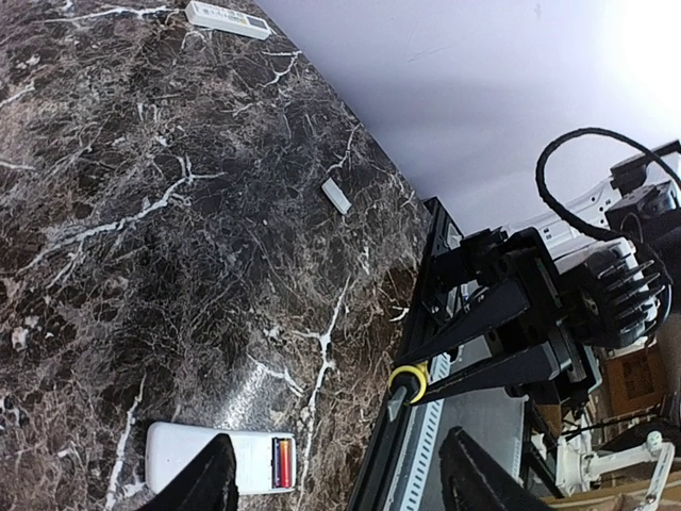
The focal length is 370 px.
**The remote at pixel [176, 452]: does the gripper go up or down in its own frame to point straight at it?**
down

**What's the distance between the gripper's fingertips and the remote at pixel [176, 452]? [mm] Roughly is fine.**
185

